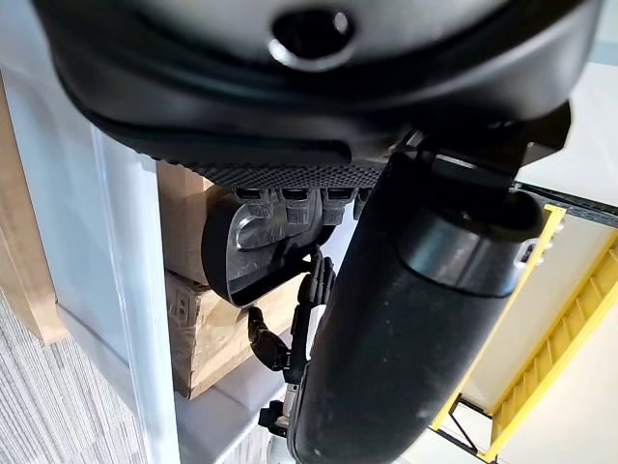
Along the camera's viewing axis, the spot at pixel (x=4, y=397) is 51.0 cm out.
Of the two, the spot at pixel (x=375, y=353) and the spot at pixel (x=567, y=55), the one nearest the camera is the spot at pixel (x=567, y=55).
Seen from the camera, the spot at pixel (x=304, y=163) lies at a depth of 7.2 cm.
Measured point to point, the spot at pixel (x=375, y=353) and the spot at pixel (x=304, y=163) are 4.9 cm apart.
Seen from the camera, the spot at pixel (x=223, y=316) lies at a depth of 39.3 cm.
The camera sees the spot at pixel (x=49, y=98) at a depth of 21.9 cm.
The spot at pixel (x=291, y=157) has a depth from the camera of 6.7 cm.
